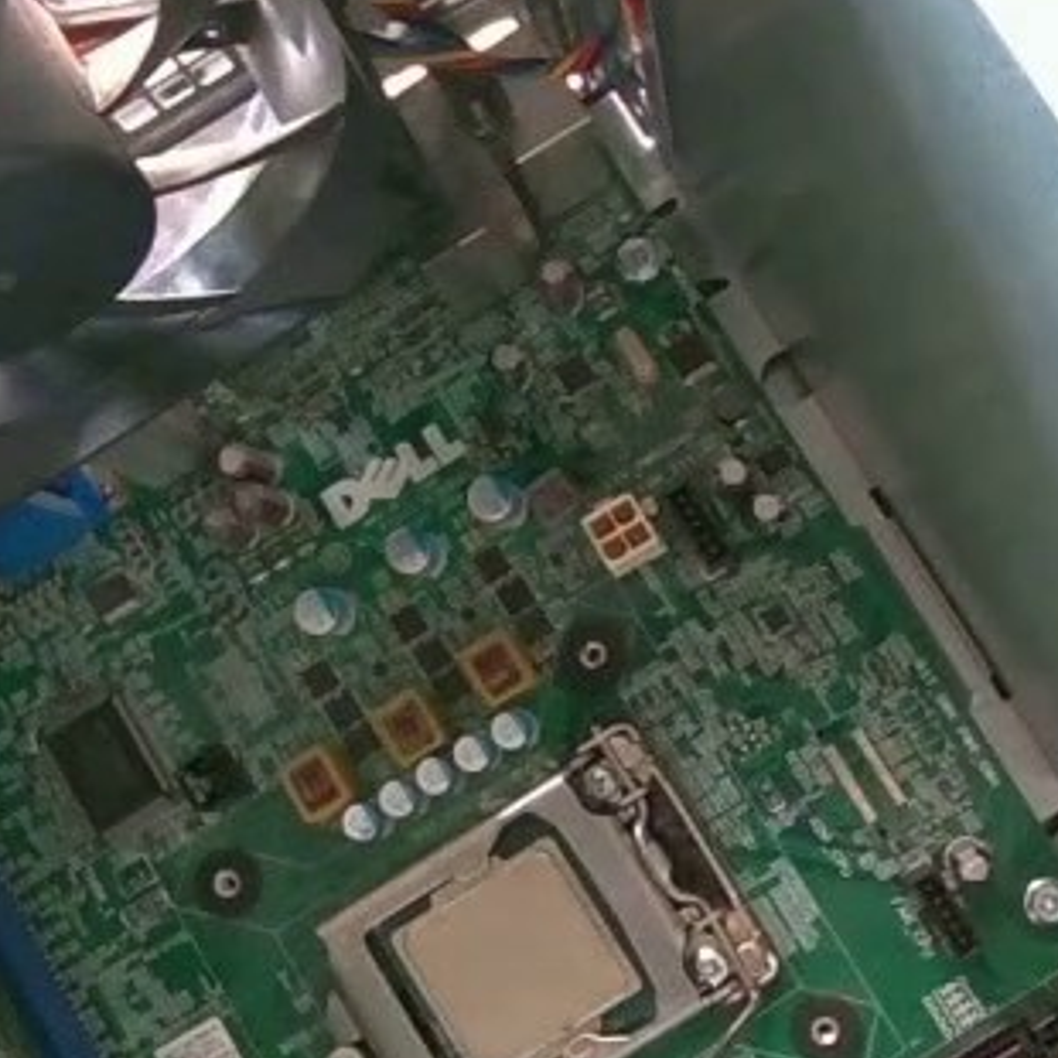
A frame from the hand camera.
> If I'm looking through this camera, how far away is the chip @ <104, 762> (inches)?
9.3 in
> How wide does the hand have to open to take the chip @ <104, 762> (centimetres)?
1.5 cm
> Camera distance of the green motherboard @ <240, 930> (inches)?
9.3 in
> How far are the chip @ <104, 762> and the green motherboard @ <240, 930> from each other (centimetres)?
3.8 cm
